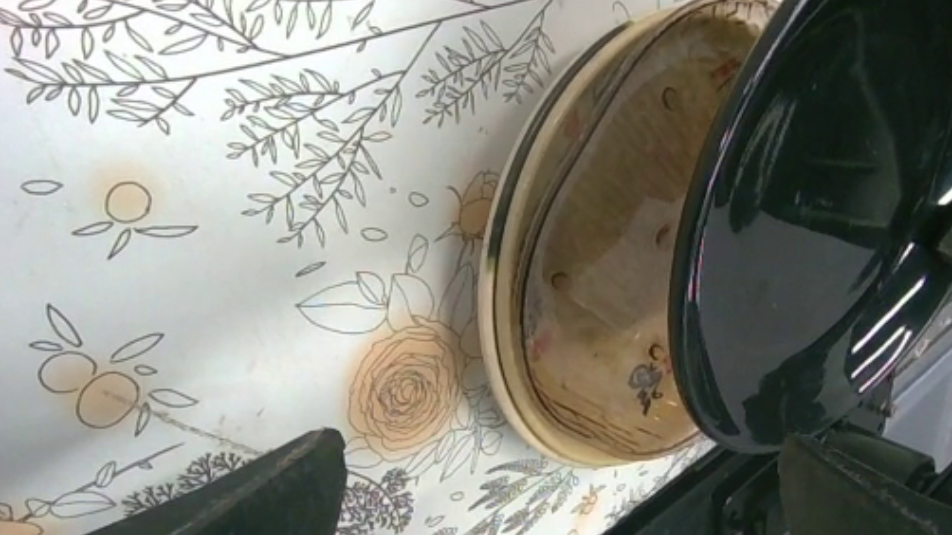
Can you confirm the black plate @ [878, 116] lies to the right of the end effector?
Yes
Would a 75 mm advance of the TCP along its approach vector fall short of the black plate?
Yes
